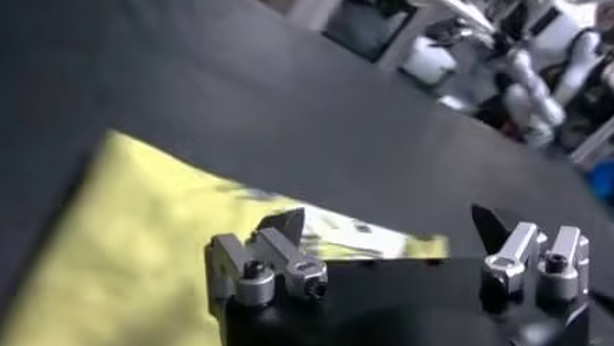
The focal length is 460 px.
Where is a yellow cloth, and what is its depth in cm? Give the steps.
Location: (111, 298)
Endpoints: (53, 237), (208, 313)
Span in pixels = √((208 − 53)² + (313 − 237)²) = 173 px
Real span ≈ 9.0 cm
Depth = focal length × real span ÷ span in pixels = 460 × 9.0 ÷ 173 = 23.9 cm
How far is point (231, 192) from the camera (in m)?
0.304
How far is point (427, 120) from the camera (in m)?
0.645
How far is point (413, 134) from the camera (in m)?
0.587
